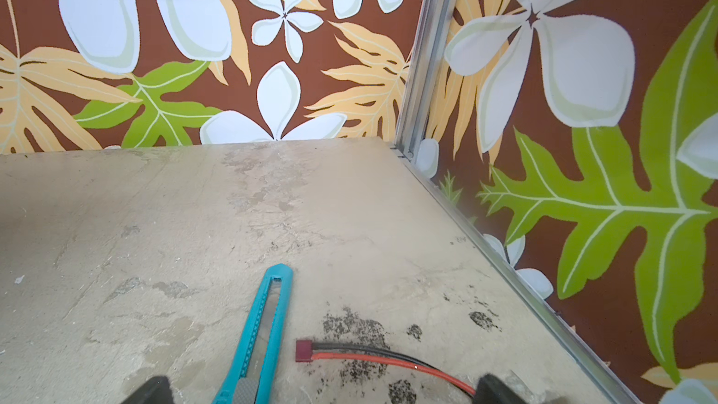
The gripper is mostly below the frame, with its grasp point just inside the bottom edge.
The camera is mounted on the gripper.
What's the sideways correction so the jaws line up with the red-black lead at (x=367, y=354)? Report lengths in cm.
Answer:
Just about 3 cm to the right.
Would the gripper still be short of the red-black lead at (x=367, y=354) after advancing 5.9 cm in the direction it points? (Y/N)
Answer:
Y
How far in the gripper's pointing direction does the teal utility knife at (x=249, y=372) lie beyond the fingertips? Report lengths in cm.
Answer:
Around 8 cm forward.
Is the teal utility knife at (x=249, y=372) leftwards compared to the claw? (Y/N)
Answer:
Y
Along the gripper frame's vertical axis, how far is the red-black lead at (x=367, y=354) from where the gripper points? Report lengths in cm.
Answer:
For the arm to point straight at the red-black lead at (x=367, y=354), its up/down shift in the gripper's frame is 9 cm down.
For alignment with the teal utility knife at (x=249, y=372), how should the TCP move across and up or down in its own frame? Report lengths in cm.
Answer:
The gripper should go 5 cm to the left and 9 cm down.
